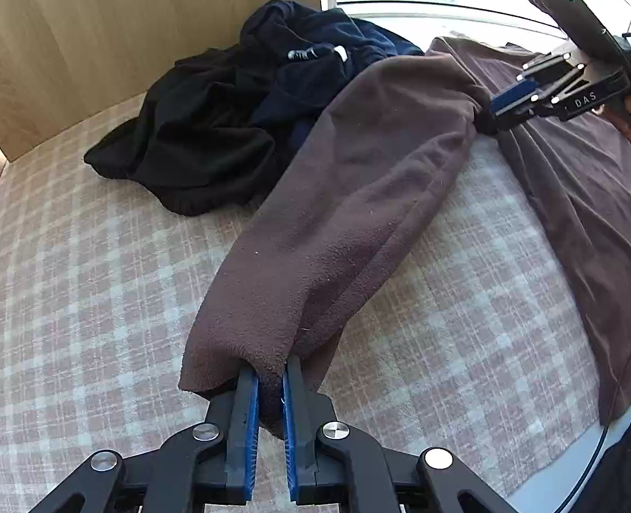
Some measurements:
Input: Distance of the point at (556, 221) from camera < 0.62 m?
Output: yes
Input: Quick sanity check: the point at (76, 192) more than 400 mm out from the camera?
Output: no
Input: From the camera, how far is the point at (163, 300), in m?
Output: 0.230 m
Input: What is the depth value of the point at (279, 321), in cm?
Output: 12.8 cm
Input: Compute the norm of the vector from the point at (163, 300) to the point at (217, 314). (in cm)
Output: 12.7 cm
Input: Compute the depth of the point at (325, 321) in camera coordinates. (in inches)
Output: 5.8 in
